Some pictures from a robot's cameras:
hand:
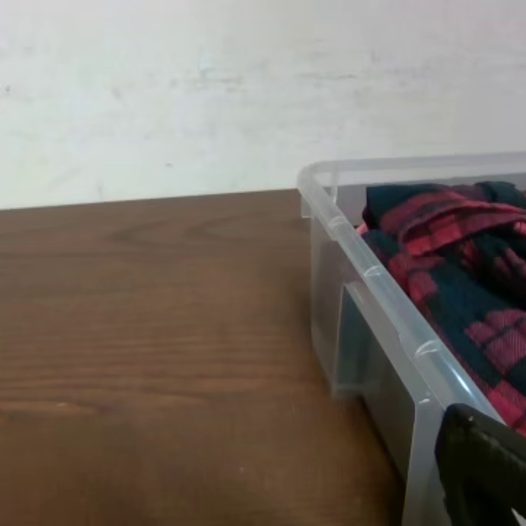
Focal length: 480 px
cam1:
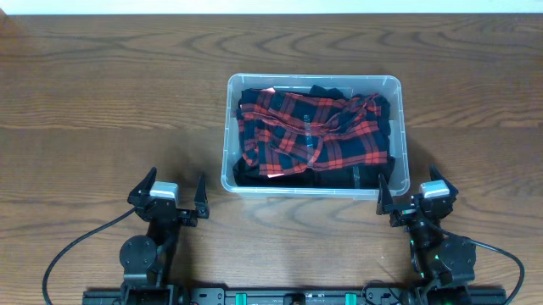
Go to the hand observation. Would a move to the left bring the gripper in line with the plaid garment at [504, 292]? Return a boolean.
false
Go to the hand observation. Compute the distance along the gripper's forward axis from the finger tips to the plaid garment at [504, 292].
112 millimeters
